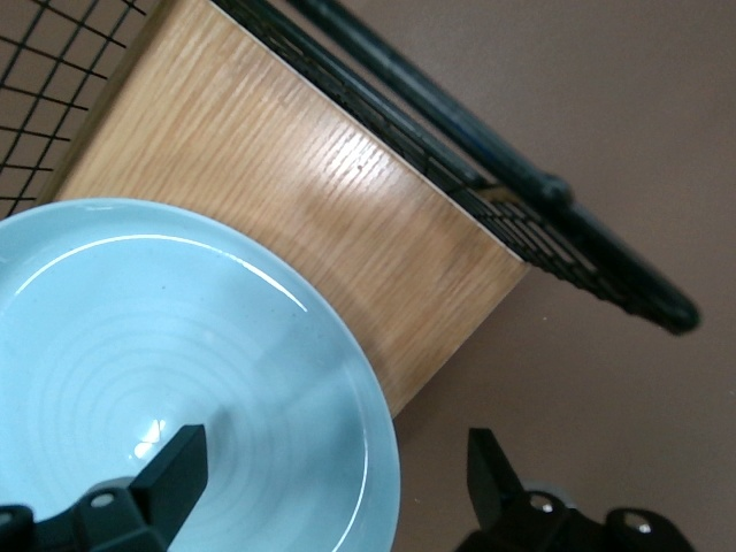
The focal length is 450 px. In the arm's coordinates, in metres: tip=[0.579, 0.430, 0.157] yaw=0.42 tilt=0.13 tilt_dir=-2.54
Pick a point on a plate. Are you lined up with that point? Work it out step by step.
Plate: at (173, 367)
Spot straight below the gripper: (341, 439)
Error right in the picture ≈ -0.062 m
Error up in the picture ≈ 0.027 m
Picture right, in the arm's axes = (cos(yaw), sin(yaw)) = (cos(0.42), sin(0.42)) = (0.913, 0.408)
Picture up, in the arm's axes = (-sin(yaw), cos(yaw)) = (-0.408, 0.913)
Move = error right × picture right + error up × picture up = -0.062 × (0.913, 0.408) + 0.027 × (-0.408, 0.913) = (-0.068, -0.001) m
Goal = tip + move = (0.579, 0.430) + (-0.068, -0.001) = (0.511, 0.429) m
Length of the move = √((-0.068)² + (-0.001)²) = 0.068 m
Lined up (within 0.02 m)? 0.068 ≥ 0.02, so no
